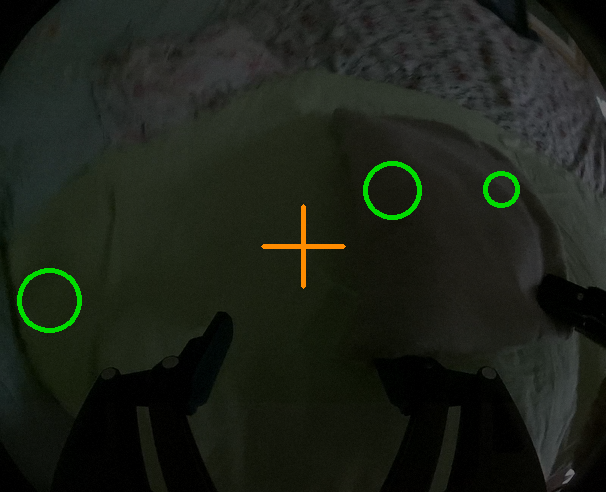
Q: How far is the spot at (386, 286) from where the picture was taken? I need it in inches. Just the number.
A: 3.6
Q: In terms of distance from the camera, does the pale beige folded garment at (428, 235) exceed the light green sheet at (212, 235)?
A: No
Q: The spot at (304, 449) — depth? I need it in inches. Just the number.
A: 3.5
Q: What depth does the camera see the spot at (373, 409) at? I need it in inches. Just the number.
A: 3.9
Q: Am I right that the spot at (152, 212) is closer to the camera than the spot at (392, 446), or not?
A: No
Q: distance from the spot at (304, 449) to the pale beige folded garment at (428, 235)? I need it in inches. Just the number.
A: 4.8
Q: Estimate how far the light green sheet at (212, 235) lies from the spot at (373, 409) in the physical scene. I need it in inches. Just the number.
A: 6.4
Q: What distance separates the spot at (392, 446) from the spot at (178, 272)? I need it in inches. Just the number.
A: 6.8
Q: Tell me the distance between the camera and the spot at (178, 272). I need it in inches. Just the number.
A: 5.9
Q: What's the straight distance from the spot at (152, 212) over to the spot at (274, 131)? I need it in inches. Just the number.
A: 7.4
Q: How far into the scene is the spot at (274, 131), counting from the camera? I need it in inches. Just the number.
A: 11.1
